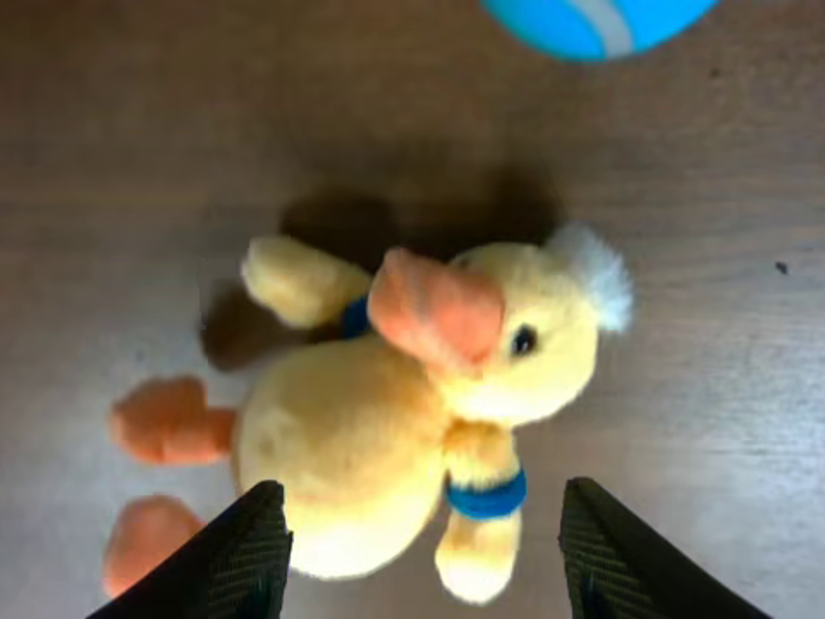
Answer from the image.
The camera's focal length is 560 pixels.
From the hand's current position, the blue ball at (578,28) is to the right.
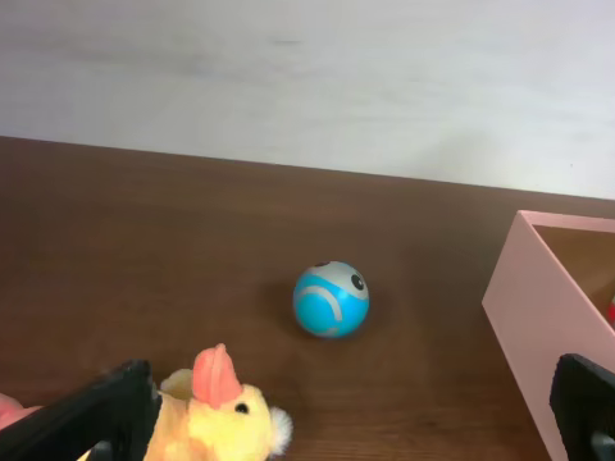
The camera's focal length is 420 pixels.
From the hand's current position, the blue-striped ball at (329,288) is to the left.
